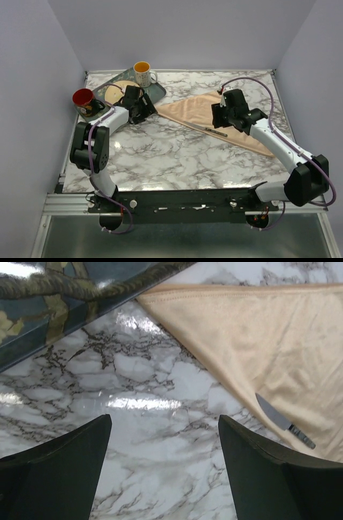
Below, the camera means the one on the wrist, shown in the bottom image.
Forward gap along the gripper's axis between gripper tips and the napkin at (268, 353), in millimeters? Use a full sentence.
The gripper's remaining advance to be level with the napkin at (268, 353) is 132 millimeters.
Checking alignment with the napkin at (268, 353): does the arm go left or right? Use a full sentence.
The napkin at (268, 353) is positioned to the gripper's right.
